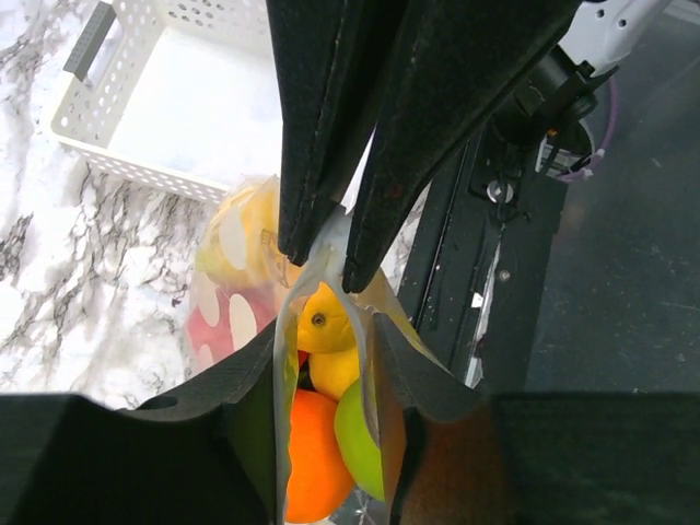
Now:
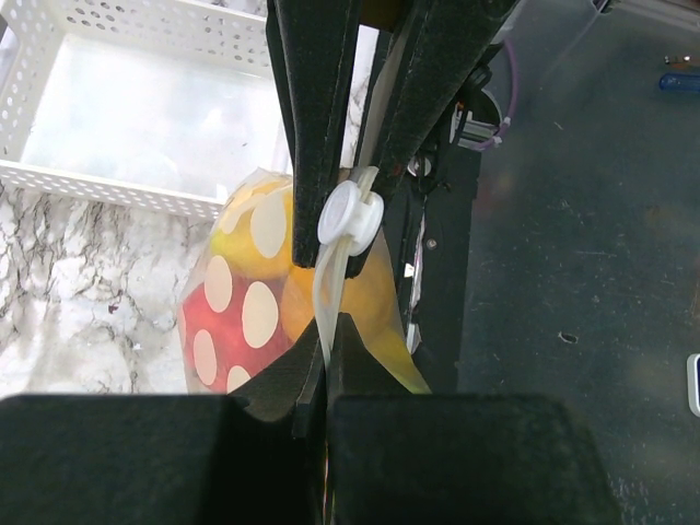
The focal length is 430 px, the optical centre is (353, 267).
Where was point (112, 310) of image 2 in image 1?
[175, 303]
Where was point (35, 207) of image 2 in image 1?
[116, 193]
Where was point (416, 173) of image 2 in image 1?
[496, 199]
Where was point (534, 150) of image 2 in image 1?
[626, 187]
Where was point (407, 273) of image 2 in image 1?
[475, 304]
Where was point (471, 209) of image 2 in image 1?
[551, 243]
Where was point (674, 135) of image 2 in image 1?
out of view
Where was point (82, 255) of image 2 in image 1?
[153, 245]
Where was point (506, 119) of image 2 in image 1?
[600, 151]
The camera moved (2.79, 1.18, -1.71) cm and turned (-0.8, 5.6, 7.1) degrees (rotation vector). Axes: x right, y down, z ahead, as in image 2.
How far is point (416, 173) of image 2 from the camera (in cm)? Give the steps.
Same point in image 1: (496, 199)
Lens distortion: small
With the camera's turn undone = (496, 199) rotated by (0.8, -5.6, -7.1) degrees = (442, 180)
Disparity in x = 442 - 416 = 26 px
Pixels from centre = 442 - 353 = 89 px
Depth = (focal length * move right - pixels from centre * move ahead) / disparity = (430 * 2.79 - 89 * (-1.71)) / 26 = (1199.7 - (-152.19)) / 26 = 1351.89 / 26 = 52.0 cm
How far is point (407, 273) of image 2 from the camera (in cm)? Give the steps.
Same point in image 1: (475, 304)
Lens distortion: small
With the camera's turn undone = (475, 304) rotated by (0.8, -5.6, -7.1) degrees = (434, 285)
Disparity in x = 434 - 407 = 27 px
Pixels from centre = 434 - 353 = 81 px
Depth = (focal length * move right - pixels from centre * move ahead) / disparity = (430 * 2.79 - 81 * (-1.71)) / 27 = (1199.7 - (-138.51)) / 27 = 1338.21 / 27 = 49.6 cm
